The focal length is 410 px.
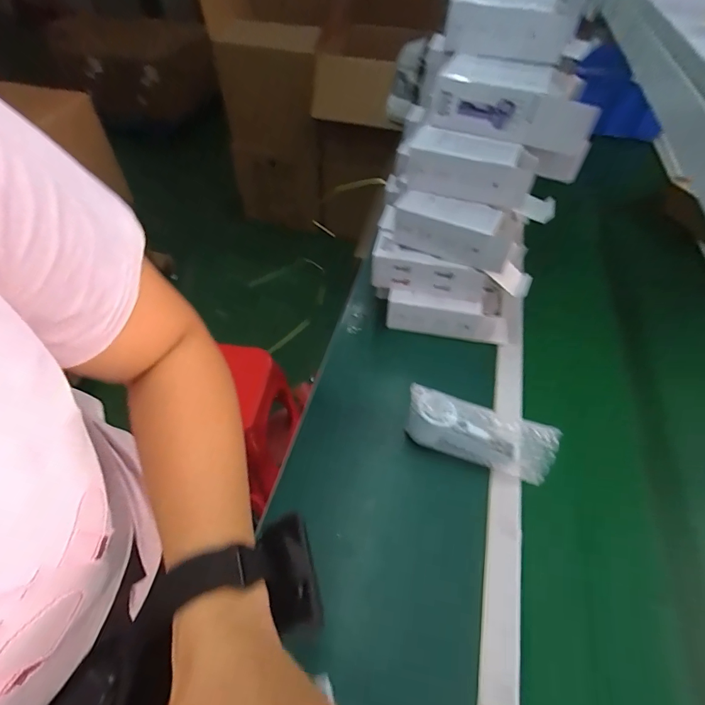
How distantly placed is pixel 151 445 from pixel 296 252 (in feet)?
6.57

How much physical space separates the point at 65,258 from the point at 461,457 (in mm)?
541

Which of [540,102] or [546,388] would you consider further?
[546,388]

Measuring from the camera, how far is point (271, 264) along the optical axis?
232.3 centimetres

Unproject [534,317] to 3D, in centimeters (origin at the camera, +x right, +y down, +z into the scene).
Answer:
(52.5, -10.1, 118.1)

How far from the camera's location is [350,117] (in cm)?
158.3

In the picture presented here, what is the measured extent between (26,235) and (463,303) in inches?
24.83

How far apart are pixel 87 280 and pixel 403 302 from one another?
568 millimetres

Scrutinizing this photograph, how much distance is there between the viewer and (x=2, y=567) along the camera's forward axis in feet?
0.52

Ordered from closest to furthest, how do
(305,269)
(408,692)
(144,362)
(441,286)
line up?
(144,362)
(408,692)
(441,286)
(305,269)

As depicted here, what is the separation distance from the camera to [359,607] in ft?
1.81

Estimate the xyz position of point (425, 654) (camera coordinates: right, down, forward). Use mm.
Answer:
(92, 383, 520)

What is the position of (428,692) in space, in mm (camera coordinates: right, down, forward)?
(93, 412, 497)

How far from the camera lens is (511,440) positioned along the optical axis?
0.57 m

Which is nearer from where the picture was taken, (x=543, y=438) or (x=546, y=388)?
(x=543, y=438)

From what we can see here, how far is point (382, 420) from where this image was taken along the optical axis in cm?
72.3

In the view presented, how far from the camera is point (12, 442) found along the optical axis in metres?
0.17

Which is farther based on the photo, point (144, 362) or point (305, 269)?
point (305, 269)

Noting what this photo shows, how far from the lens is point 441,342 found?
764mm

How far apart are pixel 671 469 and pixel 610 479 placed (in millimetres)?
145

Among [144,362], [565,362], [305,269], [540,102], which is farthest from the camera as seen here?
[305,269]

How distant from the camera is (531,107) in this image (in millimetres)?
592

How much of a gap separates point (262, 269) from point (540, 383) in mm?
1666
